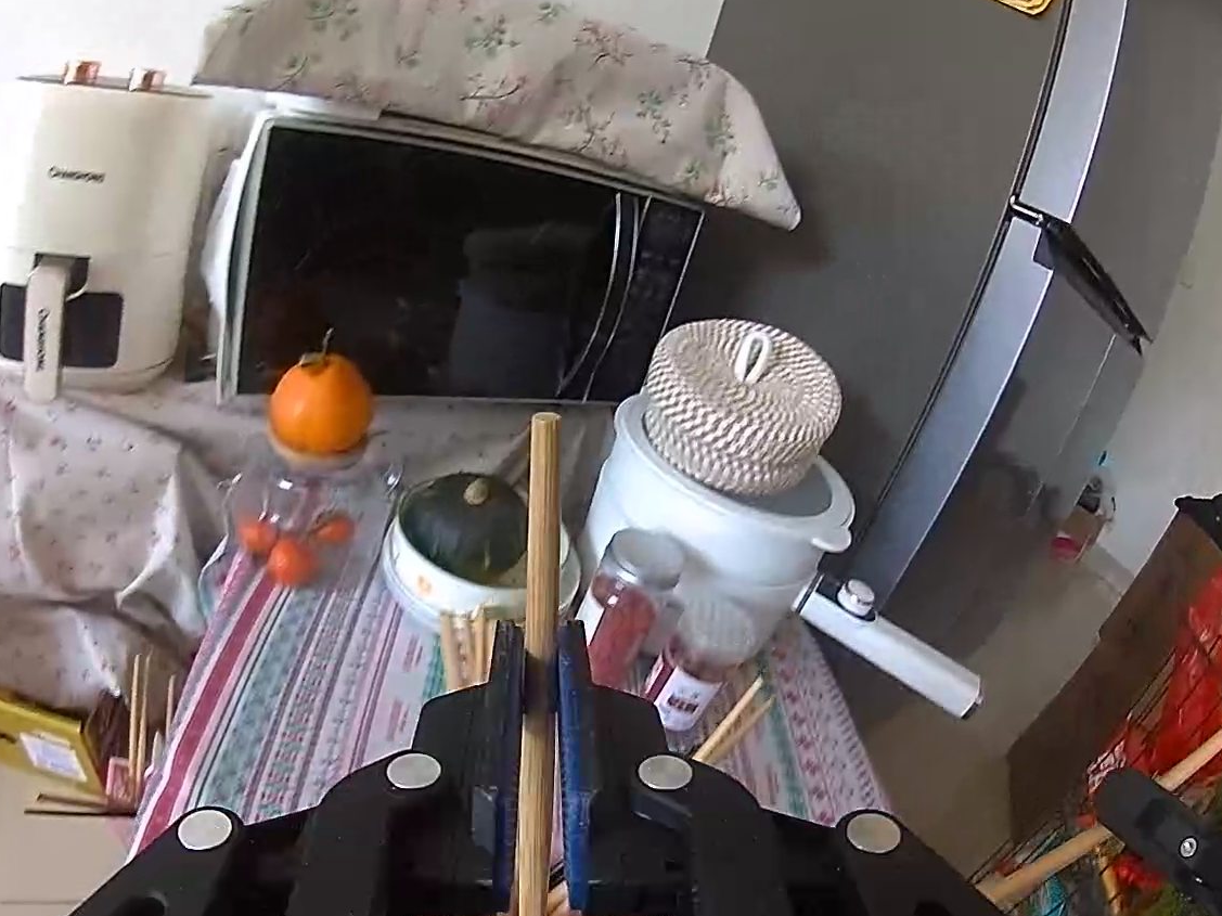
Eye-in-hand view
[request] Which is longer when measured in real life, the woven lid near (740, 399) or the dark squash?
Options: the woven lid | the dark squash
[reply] the woven lid
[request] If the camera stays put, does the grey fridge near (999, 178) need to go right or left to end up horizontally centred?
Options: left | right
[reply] left
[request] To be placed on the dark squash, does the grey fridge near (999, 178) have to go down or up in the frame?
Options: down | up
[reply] down
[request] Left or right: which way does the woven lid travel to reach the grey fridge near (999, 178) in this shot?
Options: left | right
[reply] right
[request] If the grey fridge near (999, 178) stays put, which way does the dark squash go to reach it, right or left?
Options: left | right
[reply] right
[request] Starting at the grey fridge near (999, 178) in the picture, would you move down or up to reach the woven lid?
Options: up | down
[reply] down
